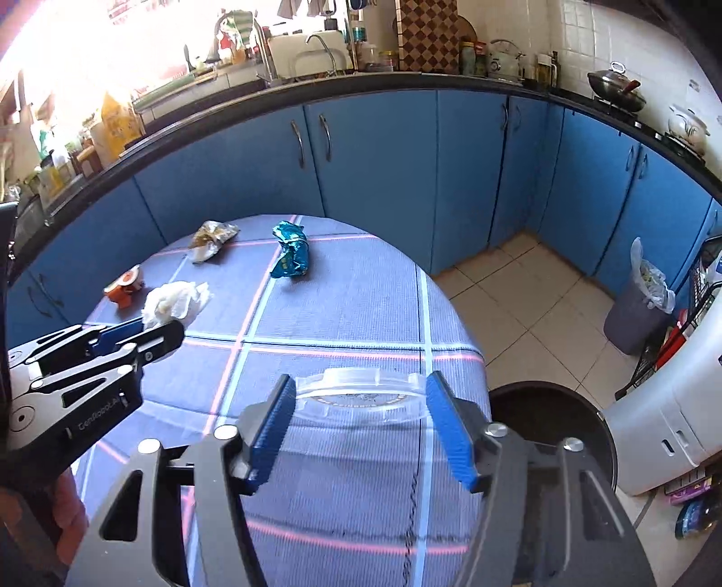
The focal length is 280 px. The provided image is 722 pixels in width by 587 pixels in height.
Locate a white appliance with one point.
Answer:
[677,407]

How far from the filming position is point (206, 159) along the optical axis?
1.395 feet

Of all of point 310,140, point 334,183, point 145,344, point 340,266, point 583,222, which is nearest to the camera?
point 145,344

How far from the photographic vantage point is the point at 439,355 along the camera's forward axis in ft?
0.708

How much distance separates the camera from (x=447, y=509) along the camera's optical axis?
13.8 cm

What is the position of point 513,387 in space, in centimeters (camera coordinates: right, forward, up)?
(16.1, 25.1, -8.5)

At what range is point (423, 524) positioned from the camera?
133 millimetres

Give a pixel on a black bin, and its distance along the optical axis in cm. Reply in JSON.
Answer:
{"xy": [555, 416], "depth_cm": 25.2}

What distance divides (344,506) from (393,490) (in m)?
0.034

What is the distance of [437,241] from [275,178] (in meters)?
0.632

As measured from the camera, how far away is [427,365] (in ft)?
0.692

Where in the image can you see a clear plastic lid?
(361, 395)

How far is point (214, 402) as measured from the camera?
204mm

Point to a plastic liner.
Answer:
[659,294]

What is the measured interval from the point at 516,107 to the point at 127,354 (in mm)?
1177

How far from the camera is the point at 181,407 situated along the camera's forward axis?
20.1 centimetres

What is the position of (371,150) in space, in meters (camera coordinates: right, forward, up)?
(0.025, 0.603, 0.381)

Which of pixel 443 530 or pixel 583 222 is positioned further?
pixel 583 222

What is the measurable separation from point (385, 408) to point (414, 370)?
0.041m

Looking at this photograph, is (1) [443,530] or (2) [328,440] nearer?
(1) [443,530]

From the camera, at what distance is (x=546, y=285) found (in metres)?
1.042
